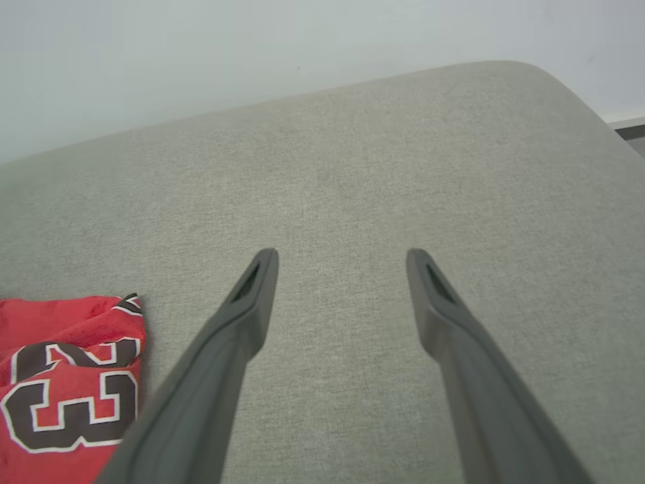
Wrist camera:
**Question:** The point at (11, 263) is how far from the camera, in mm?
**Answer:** 341 millimeters.

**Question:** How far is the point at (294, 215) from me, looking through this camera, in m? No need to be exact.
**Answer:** 0.30 meters.

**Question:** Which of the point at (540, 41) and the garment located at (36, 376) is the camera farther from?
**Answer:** The point at (540, 41).

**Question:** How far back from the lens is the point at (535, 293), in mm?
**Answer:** 227 millimeters.

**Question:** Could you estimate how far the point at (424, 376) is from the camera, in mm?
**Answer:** 211 millimeters.

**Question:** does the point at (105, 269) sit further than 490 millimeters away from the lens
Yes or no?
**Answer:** No.

